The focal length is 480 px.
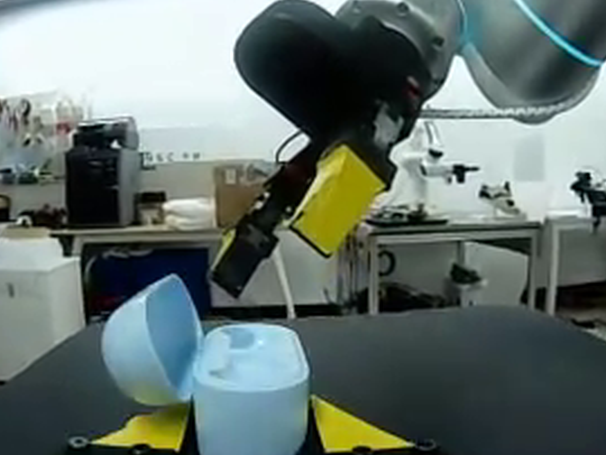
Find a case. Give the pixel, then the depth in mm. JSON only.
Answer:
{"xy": [252, 418], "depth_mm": 82}

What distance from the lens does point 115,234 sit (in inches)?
97.75

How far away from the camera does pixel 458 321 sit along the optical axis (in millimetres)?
639

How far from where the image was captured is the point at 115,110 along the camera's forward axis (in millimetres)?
3014

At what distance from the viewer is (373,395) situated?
1.374 feet

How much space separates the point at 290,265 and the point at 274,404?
312.7cm

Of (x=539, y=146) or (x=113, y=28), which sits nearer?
(x=539, y=146)

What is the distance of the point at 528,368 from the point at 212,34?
3.104m

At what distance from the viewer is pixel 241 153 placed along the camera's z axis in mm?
3076

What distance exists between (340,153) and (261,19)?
11.7 cm

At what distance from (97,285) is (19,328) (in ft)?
2.464

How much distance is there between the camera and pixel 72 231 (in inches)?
96.90

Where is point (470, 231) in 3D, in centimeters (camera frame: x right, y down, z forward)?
(84.0, 2.3, 227.7)

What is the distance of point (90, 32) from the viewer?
117.44 inches

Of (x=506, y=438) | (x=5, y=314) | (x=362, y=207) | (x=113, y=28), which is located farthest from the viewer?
(x=113, y=28)

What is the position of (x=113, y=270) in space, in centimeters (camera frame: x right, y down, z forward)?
(-112.2, 25.7, 265.1)

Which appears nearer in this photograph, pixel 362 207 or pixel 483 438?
pixel 362 207

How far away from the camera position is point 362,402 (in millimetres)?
408
